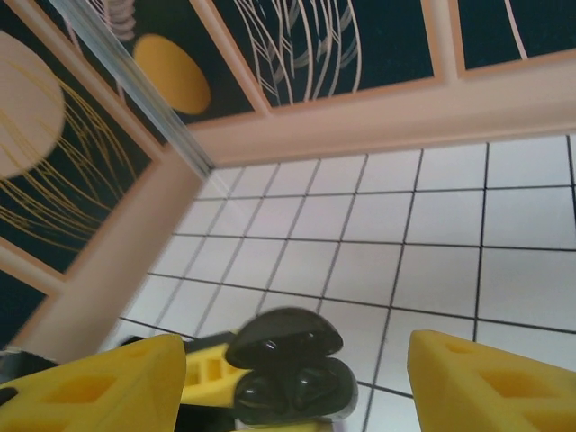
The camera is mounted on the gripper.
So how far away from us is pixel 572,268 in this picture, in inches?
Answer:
15.5
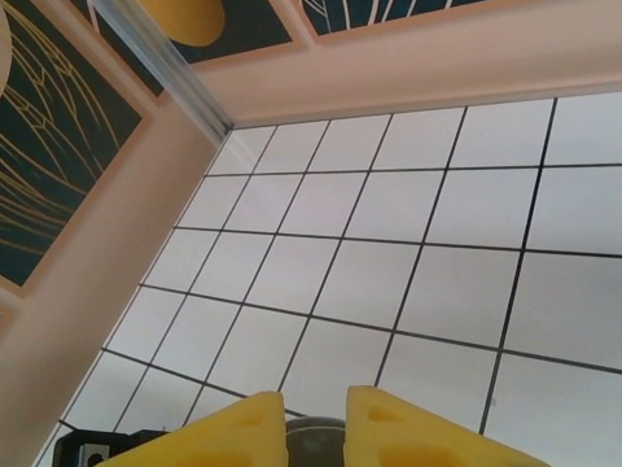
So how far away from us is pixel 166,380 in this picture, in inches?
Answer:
23.4
